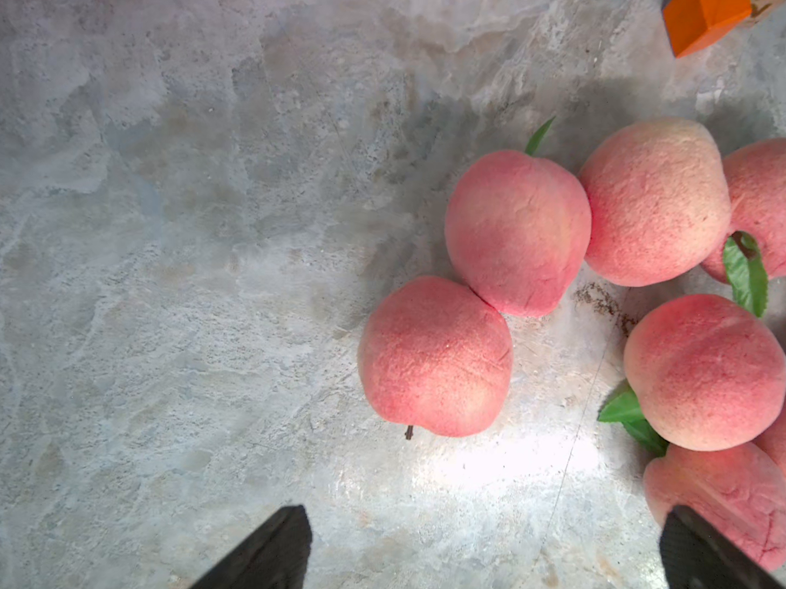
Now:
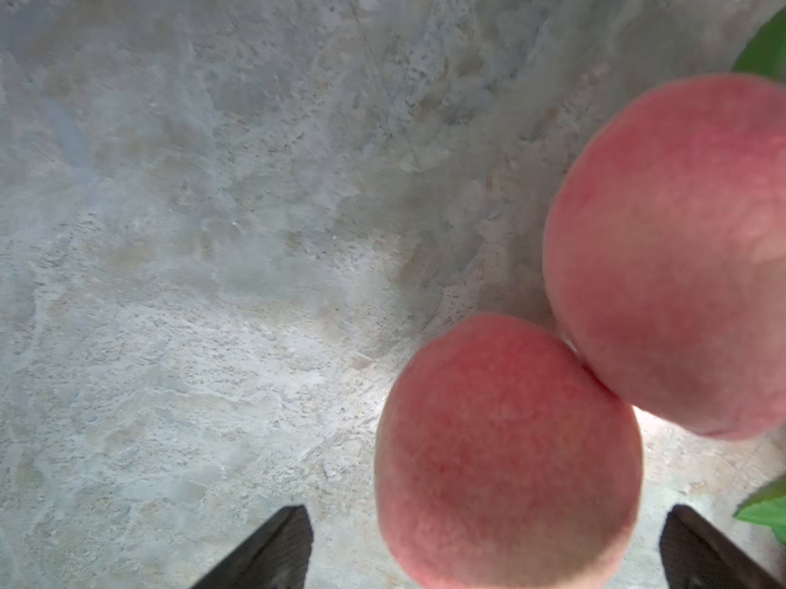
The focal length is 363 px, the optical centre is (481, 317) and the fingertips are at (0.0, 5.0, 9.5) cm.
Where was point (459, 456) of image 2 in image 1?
[408, 324]
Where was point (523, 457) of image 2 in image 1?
[440, 320]
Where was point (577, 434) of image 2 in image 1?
[467, 311]
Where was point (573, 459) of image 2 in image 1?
[466, 321]
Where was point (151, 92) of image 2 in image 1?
[209, 171]
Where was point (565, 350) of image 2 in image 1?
[459, 283]
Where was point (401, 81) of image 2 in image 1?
[363, 162]
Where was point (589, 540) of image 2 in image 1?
[479, 363]
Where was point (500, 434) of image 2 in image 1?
[428, 311]
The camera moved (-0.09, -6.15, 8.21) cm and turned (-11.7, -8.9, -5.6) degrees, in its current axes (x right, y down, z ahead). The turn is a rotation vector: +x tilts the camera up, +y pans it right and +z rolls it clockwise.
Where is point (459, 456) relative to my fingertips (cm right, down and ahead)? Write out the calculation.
In image 1: (408, 324)
Lens distortion: small
Corrected for the turn = (408, 324) rotated by (11.7, 8.9, 5.6) degrees = (468, 245)
Parallax in y = 245 - 456 = -211 px
Pixels from centre = 245 - 317 = -72 px
Depth = (focal length × move down - pixels from centre × move ahead) / parallax = (363 × (-6.15) - (-72) × 8.21) / (-211) = (-2232.45 - (-591.12)) / (-211) = -1641.33 / (-211) = 7.8 cm
Right of the camera ≈ -0.4 cm
Down from the camera ≈ 2.8 cm
From the fingertips = (right, down, depth) - fingertips = (-0.4, 2.8, 7.8) - (0.0, 5.0, 9.5) = (-0.4, -2.2, -1.7) cm
Between the fingers? no
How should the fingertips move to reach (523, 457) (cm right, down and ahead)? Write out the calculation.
In image 1: (440, 320)
Lens distortion: small
Corrected for the turn = (440, 320) rotated by (11.7, 8.9, 5.6) degrees = (500, 244)
Parallax in y = 244 - 457 = -213 px
Pixels from centre = 244 - 317 = -73 px
Depth = (focal length × move down - pixels from centre × move ahead) / parallax = (363 × (-6.15) - (-73) × 8.21) / (-213) = (-2232.45 - (-599.33)) / (-213) = -1633.12 / (-213) = 7.7 cm
Right of the camera ≈ 0.9 cm
Down from the camera ≈ 2.8 cm
From the fingertips = (right, down, depth) - fingertips = (0.9, 2.8, 7.7) - (0.0, 5.0, 9.5) = (0.9, -2.2, -1.8) cm
Between the fingers? no
